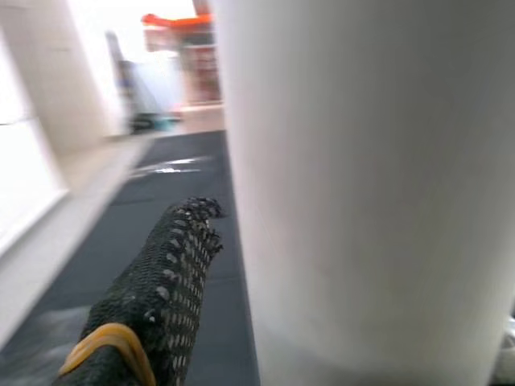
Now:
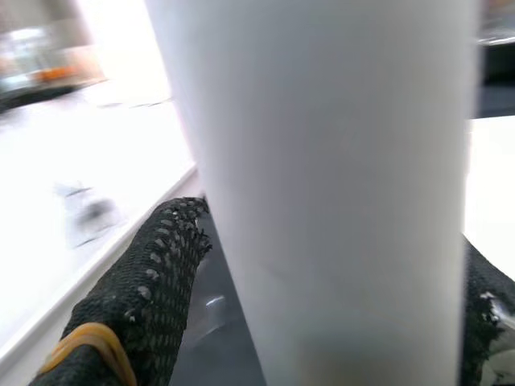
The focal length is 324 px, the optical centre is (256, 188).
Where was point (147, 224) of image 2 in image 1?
on the gripper
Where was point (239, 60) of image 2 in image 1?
[338, 172]
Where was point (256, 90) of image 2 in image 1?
[347, 194]
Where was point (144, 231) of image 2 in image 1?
on the gripper
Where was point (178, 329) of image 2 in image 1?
on the gripper
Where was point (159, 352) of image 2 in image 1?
on the gripper
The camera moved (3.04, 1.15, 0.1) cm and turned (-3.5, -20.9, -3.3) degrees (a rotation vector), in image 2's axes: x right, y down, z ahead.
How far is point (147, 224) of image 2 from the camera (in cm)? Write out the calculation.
Same point in image 1: it moves with the camera, so can't triangulate
Depth by eye ≈ 7.9 cm
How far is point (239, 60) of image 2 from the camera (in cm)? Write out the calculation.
Same point in image 1: (338, 172)
Lens distortion: small
Corrected for the turn = (338, 172) rotated by (3.5, 20.9, 3.3) degrees = (486, 157)
Disparity in x = 486 - 239 = 247 px
Pixels from centre = 486 - 256 = 230 px
Depth = (focal length · move right - pixels from centre · move ahead) / disparity = (324 · 3.04 - 230 · 0.1) / 247 = (984.96 - 23) / 247 = 961.96 / 247 = 3.9 cm
